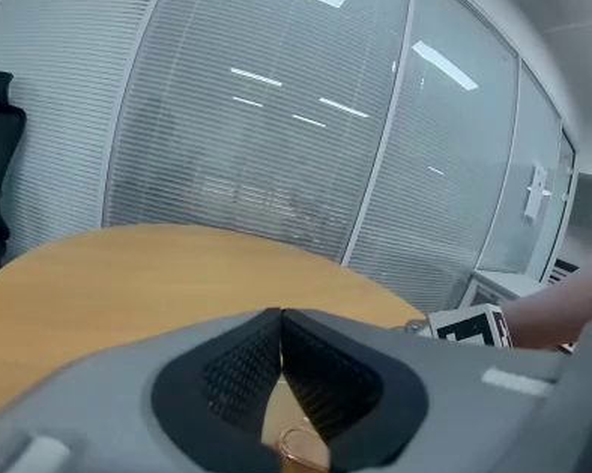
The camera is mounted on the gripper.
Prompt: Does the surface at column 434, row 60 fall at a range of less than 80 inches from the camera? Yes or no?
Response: yes

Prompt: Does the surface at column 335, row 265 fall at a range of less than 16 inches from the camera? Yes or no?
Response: no

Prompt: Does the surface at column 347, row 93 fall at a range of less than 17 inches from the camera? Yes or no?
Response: no

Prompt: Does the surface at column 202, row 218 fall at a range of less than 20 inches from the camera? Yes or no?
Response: no

